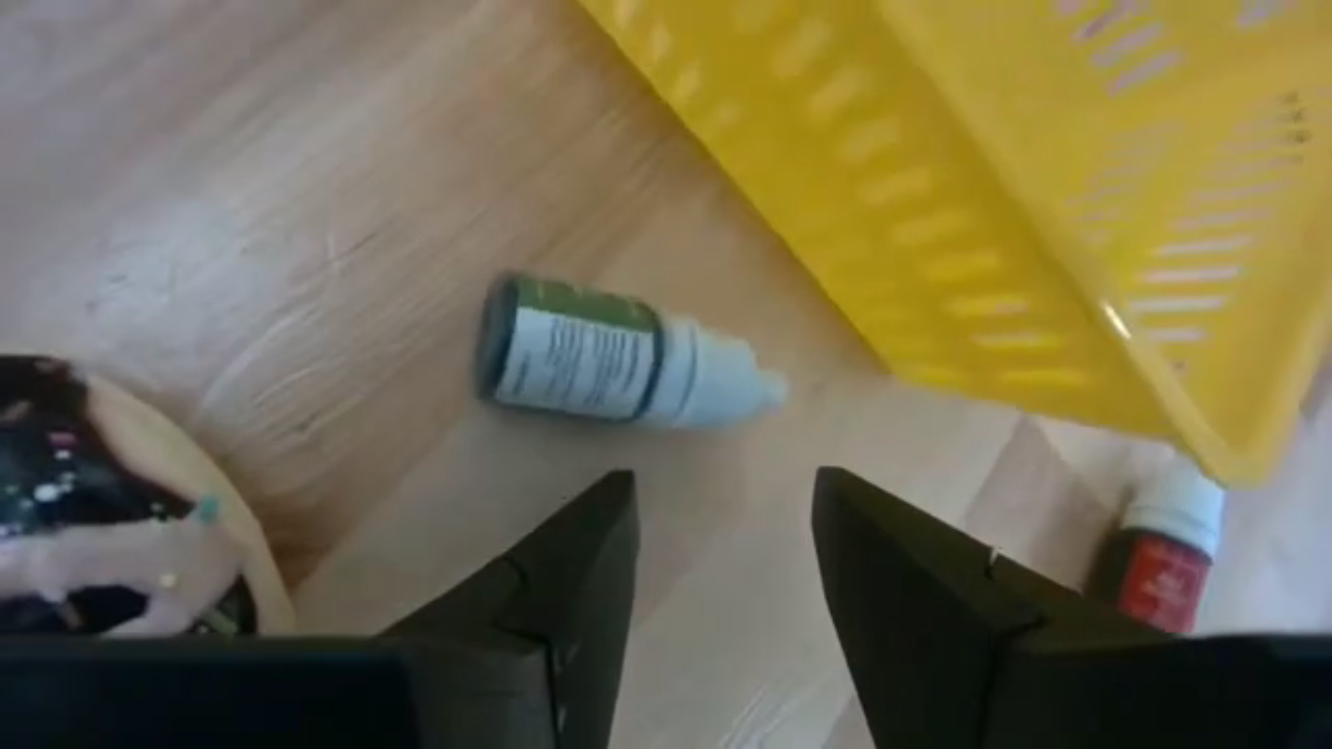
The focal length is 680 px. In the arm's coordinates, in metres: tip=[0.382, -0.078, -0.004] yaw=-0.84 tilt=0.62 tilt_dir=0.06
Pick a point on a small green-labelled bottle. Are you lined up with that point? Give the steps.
Small green-labelled bottle: at (621, 375)
Spot straight below the gripper: (716, 497)
Offset right in the image ≈ -0.022 m
Offset up in the image ≈ 0.019 m
Image right, in the arm's axes = (cos(yaw), sin(yaw)) = (cos(-0.84), sin(-0.84)) = (0.667, -0.745)
Image up, in the arm's axes = (-sin(yaw), cos(yaw)) = (0.745, 0.667)
Move = offset right · image right + offset up · image up = -0.022 · (0.667, -0.745) + 0.019 · (0.745, 0.667) = (-0.001, 0.029) m
New position = tip + move = (0.382, -0.078) + (-0.001, 0.029) = (0.381, -0.049) m
Length of the move = √((-0.001)² + 0.029²) = 0.029 m
Lined up (within 0.02 m)? 0.029 ≥ 0.02, so no
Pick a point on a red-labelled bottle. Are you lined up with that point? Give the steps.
Red-labelled bottle: at (1156, 566)
Spot straight below the gripper: (716, 497)
Offset right in the image ≈ 0.098 m
Offset up in the image ≈ -0.017 m
Image right, in the arm's axes = (cos(yaw), sin(yaw)) = (cos(-0.84), sin(-0.84)) = (0.667, -0.745)
Image up, in the arm's axes = (-sin(yaw), cos(yaw)) = (0.745, 0.667)
Move = offset right · image right + offset up · image up = 0.098 · (0.667, -0.745) + (-0.017) · (0.745, 0.667) = (0.053, -0.084) m
New position = tip + move = (0.382, -0.078) + (0.053, -0.084) = (0.435, -0.162) m
Length of the move = √(0.053² + (-0.084)²) = 0.099 m
Lined up (within 0.02 m)? 0.099 ≥ 0.02, so no
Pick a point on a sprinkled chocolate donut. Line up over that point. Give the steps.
Sprinkled chocolate donut: at (94, 519)
Spot straight below the gripper: (716, 497)
Offset right in the image ≈ -0.077 m
Offset up in the image ≈ 0.001 m
Image right, in the arm's axes = (cos(yaw), sin(yaw)) = (cos(-0.84), sin(-0.84)) = (0.667, -0.745)
Image up, in the arm's axes = (-sin(yaw), cos(yaw)) = (0.745, 0.667)
Move = offset right · image right + offset up · image up = -0.077 · (0.667, -0.745) + 0.001 · (0.745, 0.667) = (-0.051, 0.058) m
New position = tip + move = (0.382, -0.078) + (-0.051, 0.058) = (0.331, -0.020) m
Length of the move = √((-0.051)² + 0.058²) = 0.077 m
Already lined up (within 0.02 m)? 0.077 ≥ 0.02, so no
